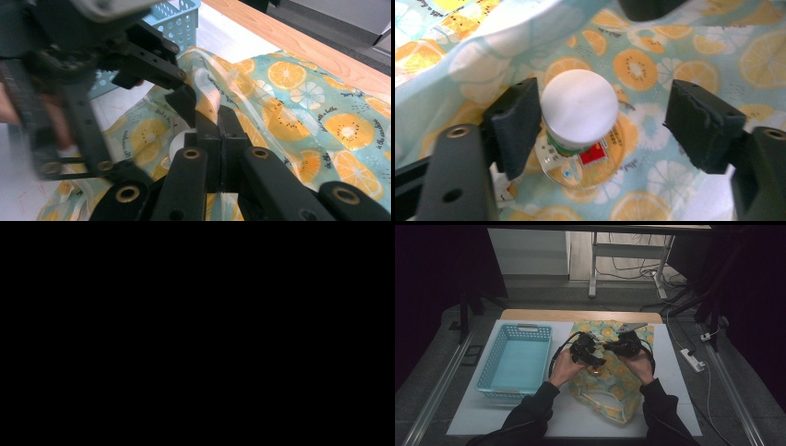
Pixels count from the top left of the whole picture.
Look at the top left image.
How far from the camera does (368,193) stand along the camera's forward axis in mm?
197

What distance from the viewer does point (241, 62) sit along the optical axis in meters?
0.314

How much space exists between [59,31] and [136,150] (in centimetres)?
15.2

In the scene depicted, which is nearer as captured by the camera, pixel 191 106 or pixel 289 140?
pixel 191 106

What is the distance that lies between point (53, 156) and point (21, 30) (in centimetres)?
5.8

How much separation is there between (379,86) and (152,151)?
35.0 cm

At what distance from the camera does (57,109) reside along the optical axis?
106 mm

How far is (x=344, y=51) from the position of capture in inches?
50.83

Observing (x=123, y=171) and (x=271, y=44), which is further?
(x=271, y=44)

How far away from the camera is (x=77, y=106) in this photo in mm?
101

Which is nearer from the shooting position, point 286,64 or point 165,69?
point 165,69

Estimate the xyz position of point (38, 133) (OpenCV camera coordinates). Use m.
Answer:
(-0.069, 0.010, 0.087)

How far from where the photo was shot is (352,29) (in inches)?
52.41

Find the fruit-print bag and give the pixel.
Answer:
(295, 92)

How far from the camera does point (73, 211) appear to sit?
0.666 ft

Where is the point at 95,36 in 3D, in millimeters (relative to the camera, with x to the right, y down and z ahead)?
(-49, -36, 97)

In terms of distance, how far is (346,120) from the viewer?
243mm

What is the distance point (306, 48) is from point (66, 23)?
392mm
